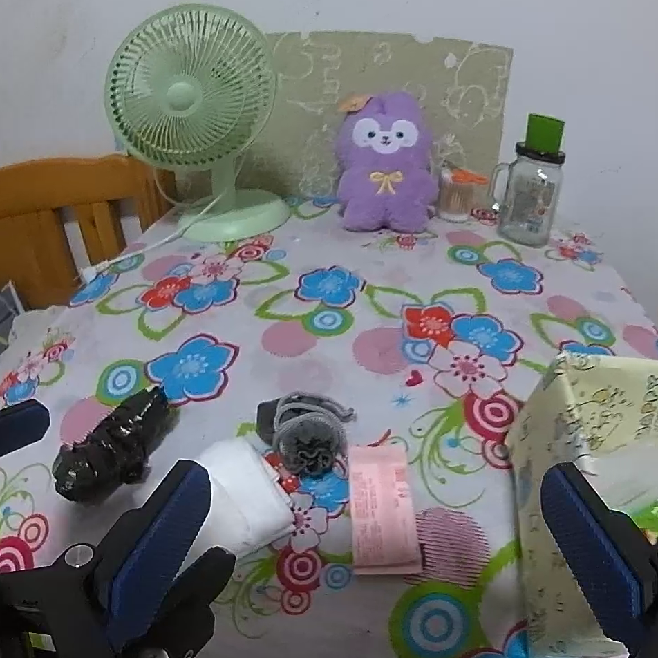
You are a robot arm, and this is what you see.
Depth of the patterned box from the viewer? Looks like 247 millimeters.
Ignore everything else; how wide is the pink paper slip? It's about 40 millimeters across.
From where this photo was taken, how far away is the pink paper slip? About 245 millimeters.
